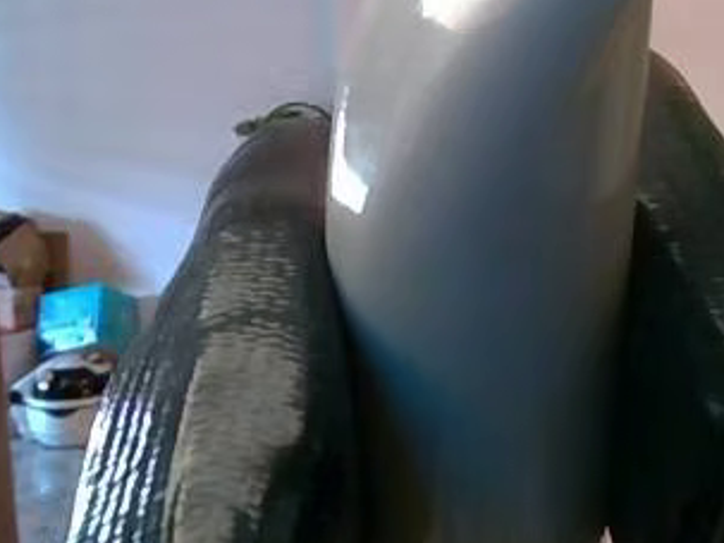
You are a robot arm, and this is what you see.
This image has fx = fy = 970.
Query: depth of point (608,422)
No need to be exact. Write numbers in words.
Result: Seven centimetres
Query: Is the camera more than 15 centimetres away from point (452,412)?
Result: Nope
Query: Could you estimate how far point (491,448) is from the camera? No need to be exact. Write numbers in words.
Result: Seven centimetres
Query: Range to point (479,309)? No need to be exact. Write numbers in words.
Result: Six centimetres
Query: How much distance separates the camera from point (526,273)? No need to be exact. Write numbers in words.
Result: Six centimetres
Query: Work out how far point (548,345) is from the camera's viewpoint. No need to be exact. Write numbers in words.
Result: Six centimetres
Query: Could you tell me how far apart point (388,331) and point (548,345) really are? No need to be exact. Write numbers in words.
Result: One centimetre
Query: How far off is point (608,422) from point (491,448)? No need to be exact. Write numbers in words.
Result: One centimetre
